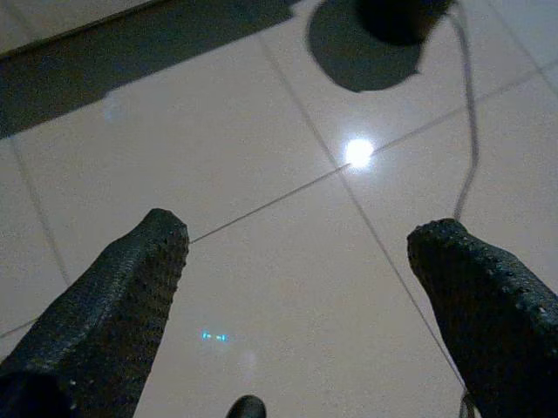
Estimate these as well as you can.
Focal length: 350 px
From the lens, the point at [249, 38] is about 0.828 metres away.
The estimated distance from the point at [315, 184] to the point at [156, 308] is 0.667 metres.
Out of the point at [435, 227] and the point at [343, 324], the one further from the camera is the point at [343, 324].
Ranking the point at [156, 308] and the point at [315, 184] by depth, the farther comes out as the point at [315, 184].
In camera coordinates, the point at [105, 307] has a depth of 0.061 metres.
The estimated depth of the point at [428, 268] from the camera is 0.092 metres.
